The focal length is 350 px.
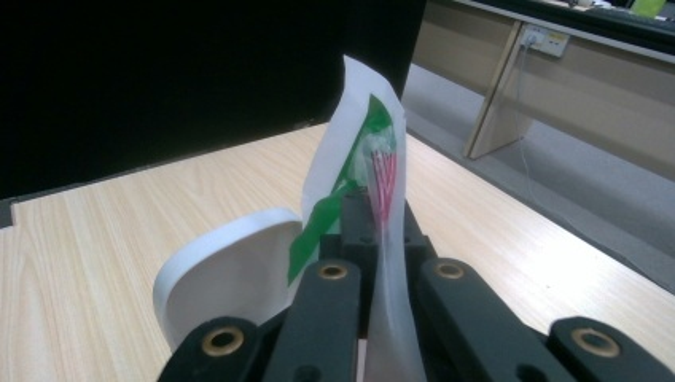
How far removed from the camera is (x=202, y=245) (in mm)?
130

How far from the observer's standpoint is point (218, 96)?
673 mm

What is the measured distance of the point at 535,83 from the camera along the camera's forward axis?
146.0 centimetres

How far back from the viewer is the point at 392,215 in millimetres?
90

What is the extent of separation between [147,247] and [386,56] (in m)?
1.074

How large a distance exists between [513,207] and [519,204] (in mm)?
14

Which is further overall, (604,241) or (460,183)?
(604,241)

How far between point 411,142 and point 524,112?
4.049 ft

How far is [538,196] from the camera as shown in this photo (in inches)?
64.11

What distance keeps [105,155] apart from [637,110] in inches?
64.80

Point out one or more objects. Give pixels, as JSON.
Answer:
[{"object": "packet", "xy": [362, 150]}]

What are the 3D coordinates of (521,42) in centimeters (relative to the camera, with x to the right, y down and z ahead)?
(76.1, -61.4, 141.9)

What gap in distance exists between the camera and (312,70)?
2.589 ft

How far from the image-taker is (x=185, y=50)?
587 mm

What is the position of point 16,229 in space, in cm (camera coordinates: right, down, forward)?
(-32.4, 4.0, 34.8)

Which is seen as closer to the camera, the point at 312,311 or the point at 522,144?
the point at 312,311

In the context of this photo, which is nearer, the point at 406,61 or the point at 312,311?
the point at 312,311

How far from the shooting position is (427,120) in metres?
2.119
